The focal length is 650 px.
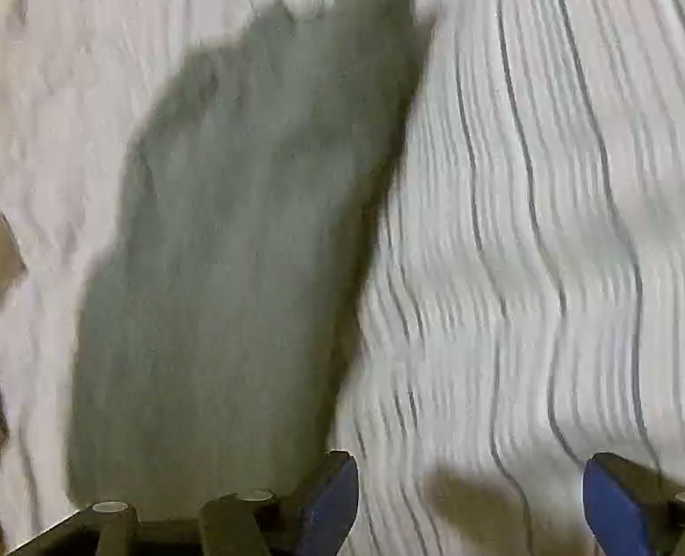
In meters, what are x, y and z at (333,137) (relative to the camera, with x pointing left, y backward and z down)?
(0.003, -0.191, -0.042)

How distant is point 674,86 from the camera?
117 mm

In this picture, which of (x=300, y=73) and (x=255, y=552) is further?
(x=300, y=73)

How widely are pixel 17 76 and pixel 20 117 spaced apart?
145 millimetres

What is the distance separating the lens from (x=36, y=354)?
519 millimetres

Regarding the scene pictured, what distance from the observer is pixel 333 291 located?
0.19 meters

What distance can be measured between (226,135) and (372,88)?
0.09 metres

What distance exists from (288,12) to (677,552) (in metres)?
0.22

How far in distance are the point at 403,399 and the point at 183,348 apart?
0.382 ft

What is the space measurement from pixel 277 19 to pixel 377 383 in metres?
0.14

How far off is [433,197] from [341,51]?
6.2cm

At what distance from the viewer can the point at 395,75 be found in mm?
174

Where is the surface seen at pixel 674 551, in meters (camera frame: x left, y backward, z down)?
(-0.041, -0.070, 0.035)

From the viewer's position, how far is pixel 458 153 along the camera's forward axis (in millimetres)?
161

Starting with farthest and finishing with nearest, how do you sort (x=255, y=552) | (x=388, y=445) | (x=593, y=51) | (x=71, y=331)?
(x=71, y=331)
(x=388, y=445)
(x=593, y=51)
(x=255, y=552)

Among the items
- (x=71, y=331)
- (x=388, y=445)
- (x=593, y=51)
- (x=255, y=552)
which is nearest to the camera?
(x=255, y=552)

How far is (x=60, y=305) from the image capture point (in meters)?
0.45

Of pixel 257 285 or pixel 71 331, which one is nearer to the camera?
pixel 257 285

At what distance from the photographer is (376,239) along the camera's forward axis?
0.18 meters

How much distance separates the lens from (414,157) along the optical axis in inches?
6.79

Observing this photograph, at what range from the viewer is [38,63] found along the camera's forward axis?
717mm

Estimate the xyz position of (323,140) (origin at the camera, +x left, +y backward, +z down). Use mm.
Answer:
(6, -194, -41)
